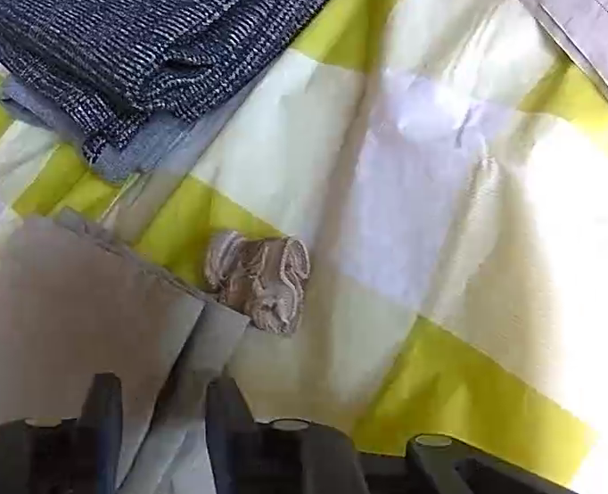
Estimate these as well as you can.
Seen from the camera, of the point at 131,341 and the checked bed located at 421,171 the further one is the point at 131,341.
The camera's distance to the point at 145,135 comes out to ten inches.
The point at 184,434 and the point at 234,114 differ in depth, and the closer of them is the point at 184,434.
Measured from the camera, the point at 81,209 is eleven inches away.
